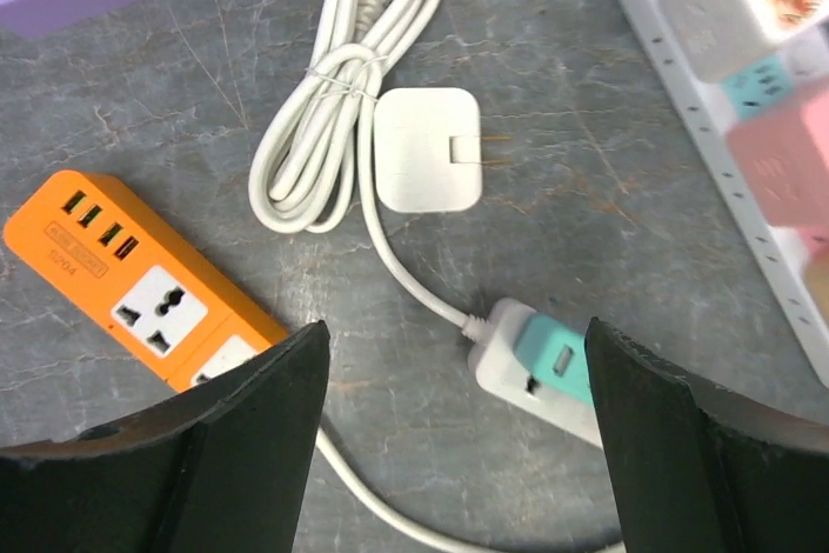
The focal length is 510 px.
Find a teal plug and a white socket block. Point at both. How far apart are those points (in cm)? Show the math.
Teal plug: pixel (549, 350), depth ≈ 21.8 cm
White socket block: pixel (733, 24), depth ≈ 22.0 cm
Gap in the image plane ≈ 16.3 cm
Depth gap = 22.0 - 21.8 = 0.2 cm
Distance = √(gap in the image plane² + depth gap²) = √(16.3² + 0.2²) = 16.3 cm
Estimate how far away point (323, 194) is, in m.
0.254
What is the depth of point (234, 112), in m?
0.271
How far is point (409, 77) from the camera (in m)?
0.279
